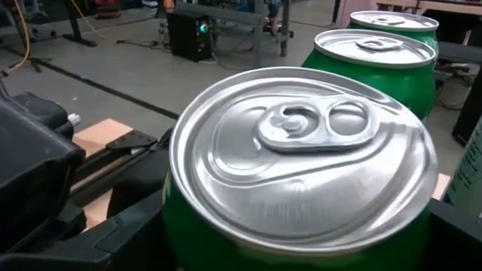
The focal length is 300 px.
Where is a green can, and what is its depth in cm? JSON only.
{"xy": [380, 58], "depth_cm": 12.5}
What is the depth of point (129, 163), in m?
0.467
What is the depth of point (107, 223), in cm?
7.1
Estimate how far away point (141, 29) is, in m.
4.150
